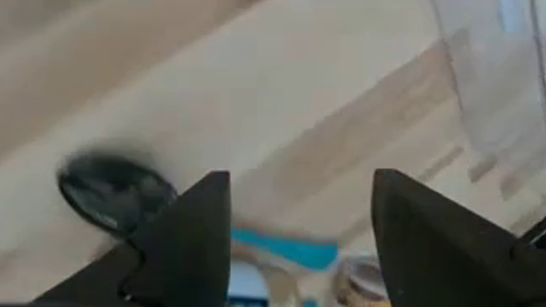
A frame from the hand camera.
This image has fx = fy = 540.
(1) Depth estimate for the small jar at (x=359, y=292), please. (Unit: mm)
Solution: 378 mm
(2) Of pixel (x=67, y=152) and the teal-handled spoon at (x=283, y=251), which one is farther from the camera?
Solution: the teal-handled spoon at (x=283, y=251)
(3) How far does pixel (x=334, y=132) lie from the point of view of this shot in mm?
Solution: 340 mm
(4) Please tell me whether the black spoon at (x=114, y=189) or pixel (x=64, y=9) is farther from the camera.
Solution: the black spoon at (x=114, y=189)
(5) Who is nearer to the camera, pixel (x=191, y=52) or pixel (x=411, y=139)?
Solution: pixel (x=191, y=52)
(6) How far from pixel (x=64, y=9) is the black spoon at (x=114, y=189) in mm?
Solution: 95 mm
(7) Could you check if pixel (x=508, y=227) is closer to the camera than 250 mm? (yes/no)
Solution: no
